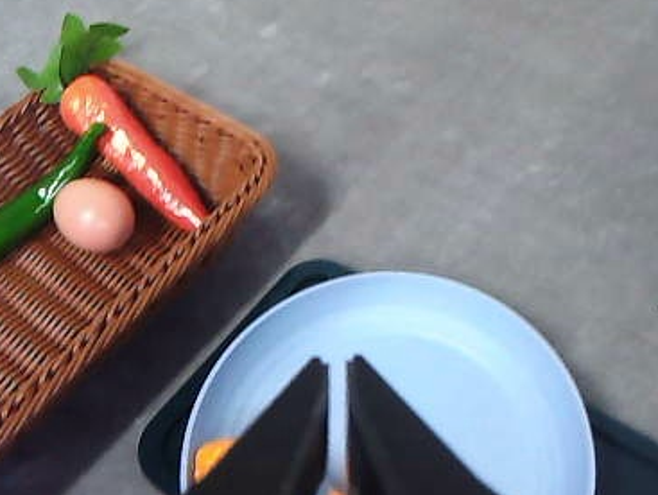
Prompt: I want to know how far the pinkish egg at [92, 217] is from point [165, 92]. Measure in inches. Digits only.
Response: 3.9

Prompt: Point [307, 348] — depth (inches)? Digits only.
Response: 18.1

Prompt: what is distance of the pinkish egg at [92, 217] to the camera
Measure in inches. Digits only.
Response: 19.5

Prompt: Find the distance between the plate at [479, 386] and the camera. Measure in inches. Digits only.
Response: 17.3

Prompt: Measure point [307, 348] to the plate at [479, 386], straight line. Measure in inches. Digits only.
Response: 3.8

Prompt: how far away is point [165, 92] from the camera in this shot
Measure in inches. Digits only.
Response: 20.9

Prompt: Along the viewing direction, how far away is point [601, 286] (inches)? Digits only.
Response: 18.9

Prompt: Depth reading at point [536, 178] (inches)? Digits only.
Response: 21.0

